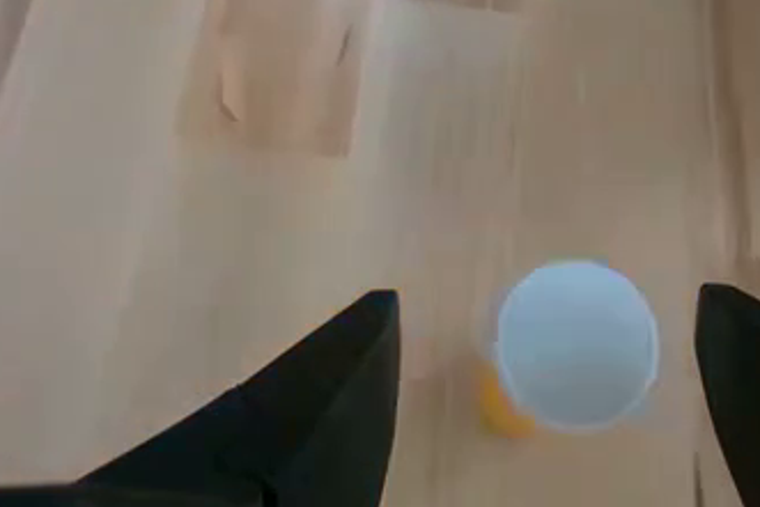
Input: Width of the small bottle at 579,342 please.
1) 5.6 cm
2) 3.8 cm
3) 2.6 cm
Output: 3)
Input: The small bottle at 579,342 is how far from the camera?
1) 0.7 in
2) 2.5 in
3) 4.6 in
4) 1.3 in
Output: 3)
